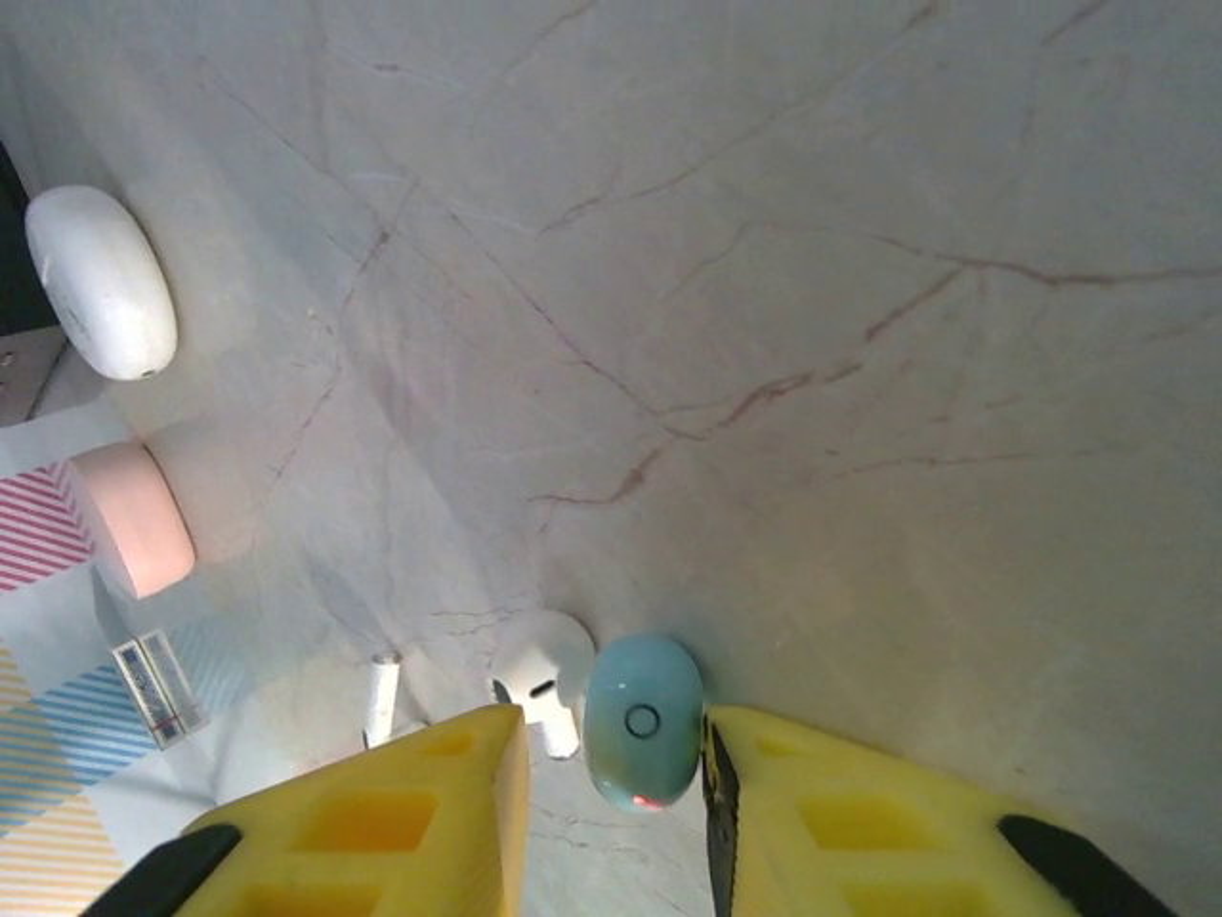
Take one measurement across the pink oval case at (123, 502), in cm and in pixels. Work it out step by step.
Physical size ≈ 5.7 cm
Endpoints: (100, 449), (162, 589)
Size in pixels = √((162 − 100)² + (589 − 449)²) = 153 px
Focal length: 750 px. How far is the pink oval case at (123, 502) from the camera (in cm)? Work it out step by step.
Depth = focal length × physical size ÷ size in pixels = 750 × 5.7 ÷ 153 = 27.9 cm
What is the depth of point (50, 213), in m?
0.18
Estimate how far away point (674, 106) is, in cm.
6.8
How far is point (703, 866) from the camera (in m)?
0.11
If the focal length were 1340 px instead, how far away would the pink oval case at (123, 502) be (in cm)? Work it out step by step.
Depth = focal length × physical size ÷ size in pixels = 1340 × 5.7 ÷ 153 = 49.9 cm
